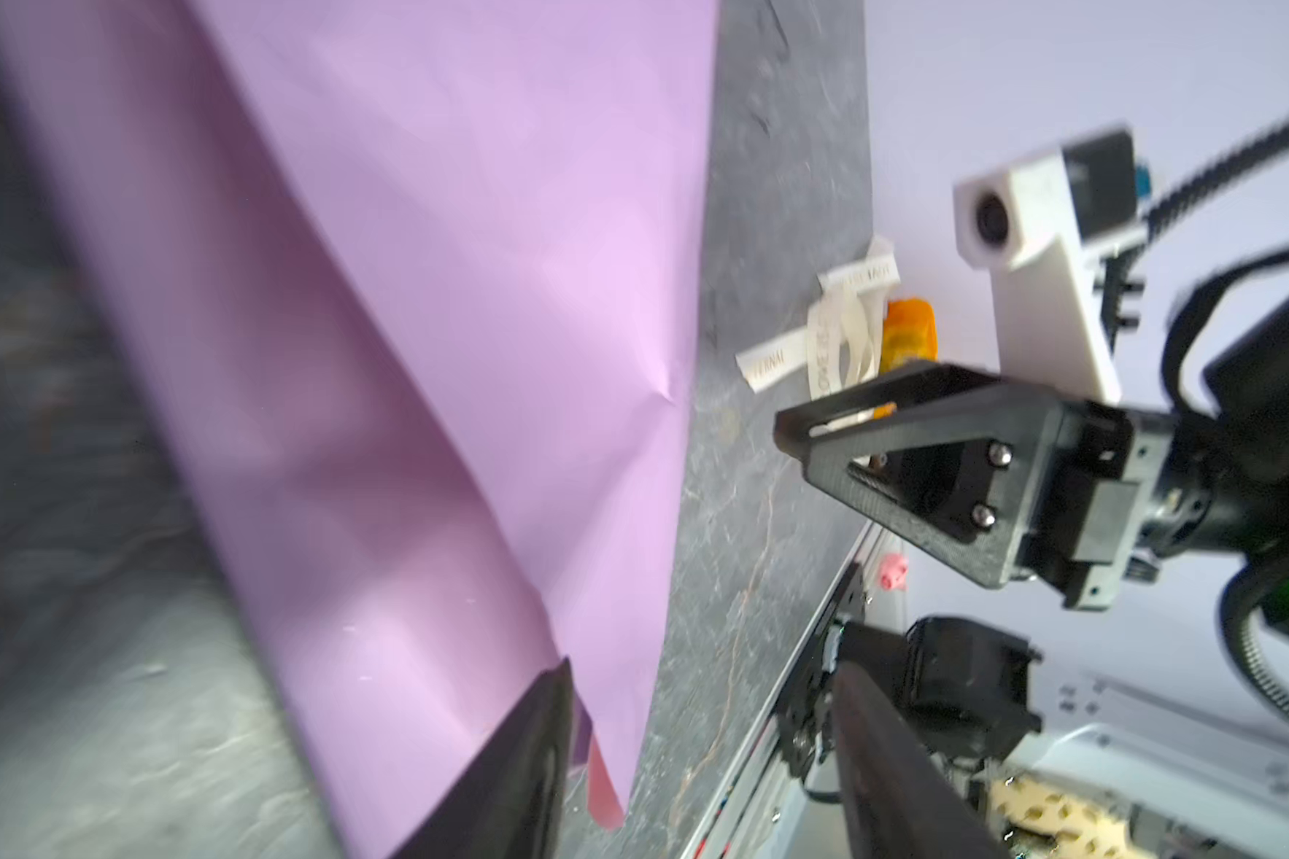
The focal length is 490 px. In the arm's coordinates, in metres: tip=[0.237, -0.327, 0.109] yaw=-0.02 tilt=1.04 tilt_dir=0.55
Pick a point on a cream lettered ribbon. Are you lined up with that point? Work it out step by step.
Cream lettered ribbon: at (829, 328)
Going straight down, the gripper lands at: (429, 606)
Gap right in the image ≈ 0.304 m
Gap up in the image ≈ 0.122 m
Image right, in the arm's axes = (cos(yaw), sin(yaw)) = (cos(-0.02), sin(-0.02)) = (1.000, -0.020)
Image up, in the arm's axes = (-sin(yaw), cos(yaw)) = (0.020, 1.000)
Move = gap right * image right + gap up * image up = 0.304 * (1.000, -0.020) + 0.122 * (0.020, 1.000) = (0.306, 0.116) m
Target = tip + move = (0.237, -0.327) + (0.306, 0.116) = (0.543, -0.211) m
Length of the move = sqrt(0.306^2 + 0.116^2) = 0.327 m
Lined up (within 0.02 m)? 0.327 >= 0.02, so no
